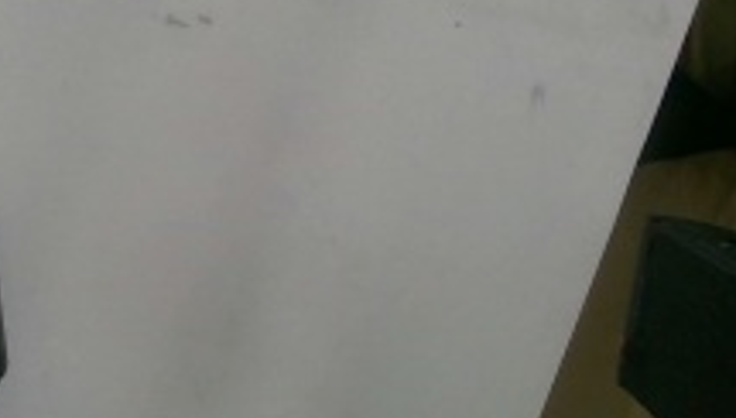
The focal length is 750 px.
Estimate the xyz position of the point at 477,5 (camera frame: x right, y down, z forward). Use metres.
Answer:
(0.036, -0.069, 0.259)

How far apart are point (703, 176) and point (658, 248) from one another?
0.391 metres

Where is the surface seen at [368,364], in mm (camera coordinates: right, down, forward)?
(-1, 55, 268)

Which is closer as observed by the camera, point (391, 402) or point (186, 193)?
point (186, 193)

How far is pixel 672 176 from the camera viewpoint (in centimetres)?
45.9

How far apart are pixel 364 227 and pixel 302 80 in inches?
2.16

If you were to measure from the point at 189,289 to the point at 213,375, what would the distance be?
0.032m

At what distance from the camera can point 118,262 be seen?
0.813 ft

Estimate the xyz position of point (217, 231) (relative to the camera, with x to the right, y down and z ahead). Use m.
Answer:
(-0.052, 0.008, 0.253)

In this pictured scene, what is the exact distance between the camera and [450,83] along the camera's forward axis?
26.1cm

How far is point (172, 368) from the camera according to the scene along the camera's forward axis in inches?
10.05

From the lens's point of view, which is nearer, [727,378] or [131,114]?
[727,378]

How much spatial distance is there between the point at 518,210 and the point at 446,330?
49 mm

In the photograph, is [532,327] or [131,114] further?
[532,327]

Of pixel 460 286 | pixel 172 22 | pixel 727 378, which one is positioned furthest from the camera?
pixel 460 286

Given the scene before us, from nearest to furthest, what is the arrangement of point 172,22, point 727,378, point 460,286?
point 727,378 → point 172,22 → point 460,286

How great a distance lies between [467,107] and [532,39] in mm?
32

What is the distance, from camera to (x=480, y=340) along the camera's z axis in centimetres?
27.4

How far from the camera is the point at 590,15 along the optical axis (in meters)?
0.267

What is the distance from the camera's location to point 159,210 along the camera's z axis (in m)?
0.248

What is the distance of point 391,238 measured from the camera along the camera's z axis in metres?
0.264

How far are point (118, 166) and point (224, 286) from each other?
0.055 meters

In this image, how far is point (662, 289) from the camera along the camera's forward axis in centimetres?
9.3
